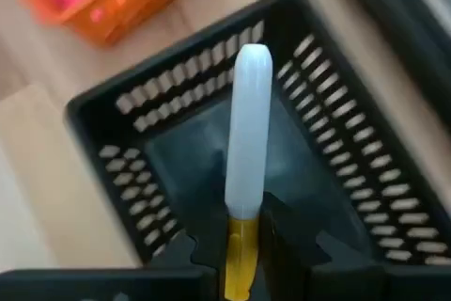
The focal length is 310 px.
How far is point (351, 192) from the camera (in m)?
0.160
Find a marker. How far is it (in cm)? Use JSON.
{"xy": [249, 120], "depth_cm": 8.5}
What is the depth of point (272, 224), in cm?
8.2
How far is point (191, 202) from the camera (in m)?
0.167
